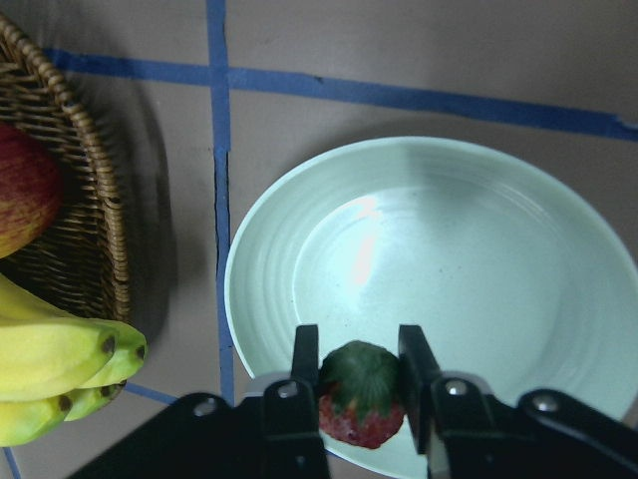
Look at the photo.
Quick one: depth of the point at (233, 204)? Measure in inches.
9.9
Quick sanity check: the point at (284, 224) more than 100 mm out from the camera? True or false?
True
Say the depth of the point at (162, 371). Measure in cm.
33.2
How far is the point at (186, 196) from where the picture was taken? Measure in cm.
25.9
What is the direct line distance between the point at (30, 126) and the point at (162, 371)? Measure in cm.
18.0
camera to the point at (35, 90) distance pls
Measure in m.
0.242
